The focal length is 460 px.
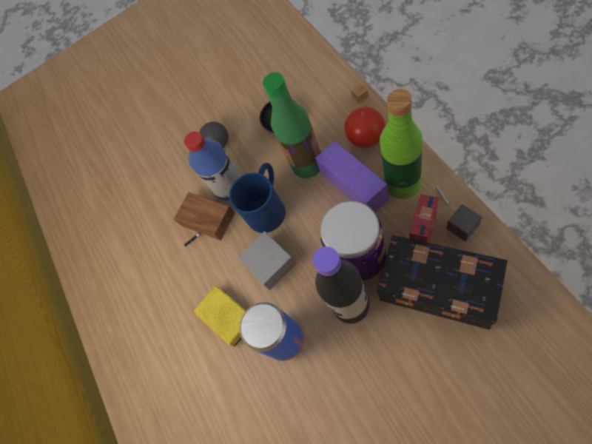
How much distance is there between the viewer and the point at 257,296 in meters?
0.77

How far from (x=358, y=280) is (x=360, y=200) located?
0.625 feet

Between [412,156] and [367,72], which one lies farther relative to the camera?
[367,72]

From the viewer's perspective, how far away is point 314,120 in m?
0.88

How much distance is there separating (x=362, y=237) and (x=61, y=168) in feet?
2.29

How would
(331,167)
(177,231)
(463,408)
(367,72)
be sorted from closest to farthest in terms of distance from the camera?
(463,408), (331,167), (177,231), (367,72)

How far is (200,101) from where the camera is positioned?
96.1 cm

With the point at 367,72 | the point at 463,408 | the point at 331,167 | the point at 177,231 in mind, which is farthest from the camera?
the point at 367,72

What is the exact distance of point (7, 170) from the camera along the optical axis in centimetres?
100.6

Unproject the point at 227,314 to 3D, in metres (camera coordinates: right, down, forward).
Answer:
(-0.110, 0.148, 0.737)

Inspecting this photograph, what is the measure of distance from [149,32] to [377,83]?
952 mm

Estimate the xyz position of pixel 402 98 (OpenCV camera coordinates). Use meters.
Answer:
(0.133, -0.156, 0.577)

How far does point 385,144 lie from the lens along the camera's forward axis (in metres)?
0.65

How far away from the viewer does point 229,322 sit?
0.73 m

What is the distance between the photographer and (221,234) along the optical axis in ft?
2.67

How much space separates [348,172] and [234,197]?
194 millimetres

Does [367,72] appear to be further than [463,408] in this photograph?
Yes

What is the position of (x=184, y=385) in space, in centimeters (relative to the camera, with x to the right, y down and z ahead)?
(-17.8, 26.1, 73.6)

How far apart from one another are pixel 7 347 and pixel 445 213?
696 mm

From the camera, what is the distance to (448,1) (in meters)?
1.84

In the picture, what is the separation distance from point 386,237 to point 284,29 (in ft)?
1.72

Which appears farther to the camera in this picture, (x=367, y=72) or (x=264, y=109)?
(x=367, y=72)

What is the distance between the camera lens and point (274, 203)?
0.75 meters
